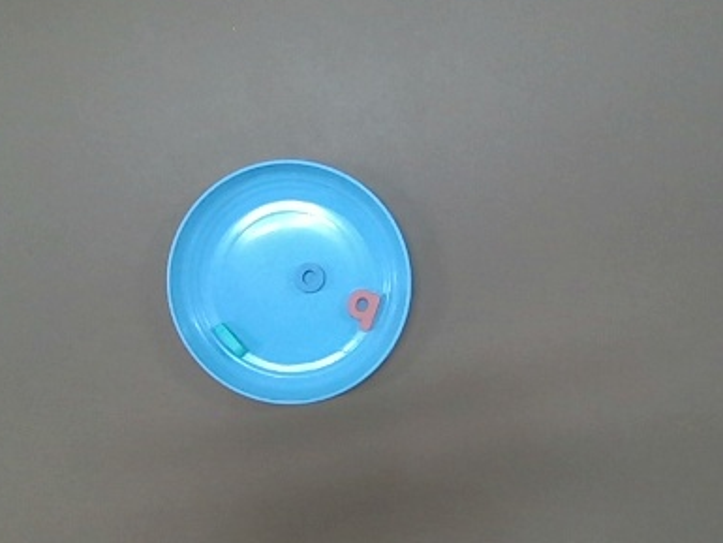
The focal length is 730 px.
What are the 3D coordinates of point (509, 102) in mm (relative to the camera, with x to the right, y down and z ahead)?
(120, -137, 602)

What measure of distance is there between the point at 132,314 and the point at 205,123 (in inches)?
6.74

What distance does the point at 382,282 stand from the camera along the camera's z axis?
1.963ft

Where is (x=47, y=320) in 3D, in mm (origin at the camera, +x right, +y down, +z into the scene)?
(-267, 42, 608)

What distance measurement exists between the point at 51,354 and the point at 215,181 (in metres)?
0.204

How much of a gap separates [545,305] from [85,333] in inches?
15.28

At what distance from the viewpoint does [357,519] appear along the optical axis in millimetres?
617

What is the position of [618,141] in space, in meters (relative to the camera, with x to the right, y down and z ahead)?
(0.209, -0.105, 0.604)

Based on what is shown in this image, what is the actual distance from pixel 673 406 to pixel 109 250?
0.492 metres

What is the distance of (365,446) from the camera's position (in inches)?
24.18

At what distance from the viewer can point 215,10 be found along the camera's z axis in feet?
1.957

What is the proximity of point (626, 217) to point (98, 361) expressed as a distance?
0.458m

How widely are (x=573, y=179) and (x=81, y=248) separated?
0.412 meters

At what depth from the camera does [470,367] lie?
612 mm

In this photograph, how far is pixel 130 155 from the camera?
60.1cm

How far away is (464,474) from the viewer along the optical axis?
2.019 ft

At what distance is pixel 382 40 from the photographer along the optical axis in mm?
599

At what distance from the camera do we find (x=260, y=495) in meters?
0.616
